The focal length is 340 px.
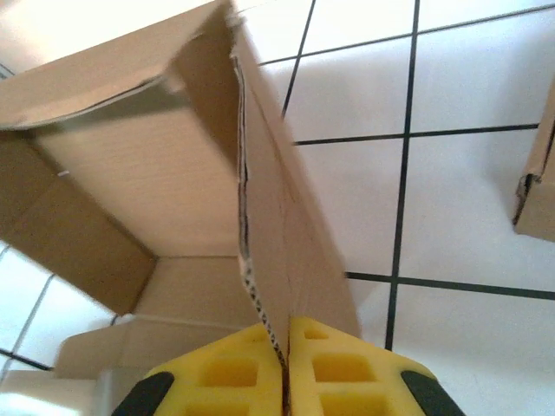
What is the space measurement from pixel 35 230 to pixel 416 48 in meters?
0.289

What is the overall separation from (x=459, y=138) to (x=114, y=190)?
0.216 m

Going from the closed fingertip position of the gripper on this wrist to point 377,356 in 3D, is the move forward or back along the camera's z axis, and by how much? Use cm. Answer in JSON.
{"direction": "back", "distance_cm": 2.5}

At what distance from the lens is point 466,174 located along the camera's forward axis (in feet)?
0.662

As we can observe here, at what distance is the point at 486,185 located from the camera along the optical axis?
0.637 ft

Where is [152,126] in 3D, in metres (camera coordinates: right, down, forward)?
(-0.061, -0.041, 0.165)

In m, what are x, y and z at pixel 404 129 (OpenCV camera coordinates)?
(0.087, -0.056, 0.233)

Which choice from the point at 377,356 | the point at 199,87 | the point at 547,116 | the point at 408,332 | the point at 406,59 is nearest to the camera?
the point at 377,356

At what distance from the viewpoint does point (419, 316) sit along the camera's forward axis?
177 millimetres

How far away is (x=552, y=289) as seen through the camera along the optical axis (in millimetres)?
160

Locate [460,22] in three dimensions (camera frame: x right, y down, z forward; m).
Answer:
(0.138, -0.143, 0.256)

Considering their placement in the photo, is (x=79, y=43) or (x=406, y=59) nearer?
(x=406, y=59)

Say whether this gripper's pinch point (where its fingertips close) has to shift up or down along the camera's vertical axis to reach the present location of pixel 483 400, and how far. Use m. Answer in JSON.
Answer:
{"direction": "down", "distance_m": 0.050}

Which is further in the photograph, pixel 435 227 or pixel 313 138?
pixel 313 138

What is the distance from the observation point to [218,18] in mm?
117

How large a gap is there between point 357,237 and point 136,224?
0.151 meters

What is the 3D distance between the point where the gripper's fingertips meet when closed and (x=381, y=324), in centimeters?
10.8

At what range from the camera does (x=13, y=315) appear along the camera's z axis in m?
0.309

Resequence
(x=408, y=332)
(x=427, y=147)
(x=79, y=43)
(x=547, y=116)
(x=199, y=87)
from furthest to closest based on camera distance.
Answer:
(x=79, y=43) → (x=427, y=147) → (x=408, y=332) → (x=547, y=116) → (x=199, y=87)

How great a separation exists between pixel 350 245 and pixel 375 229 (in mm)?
18

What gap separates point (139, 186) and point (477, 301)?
196 millimetres

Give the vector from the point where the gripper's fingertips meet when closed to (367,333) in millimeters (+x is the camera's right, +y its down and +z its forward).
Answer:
(46, 31, 91)

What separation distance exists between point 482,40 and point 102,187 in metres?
0.276

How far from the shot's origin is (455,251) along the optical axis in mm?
185

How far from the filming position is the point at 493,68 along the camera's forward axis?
0.227m

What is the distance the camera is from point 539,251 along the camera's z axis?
6.64 inches

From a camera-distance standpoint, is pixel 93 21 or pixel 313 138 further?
pixel 93 21
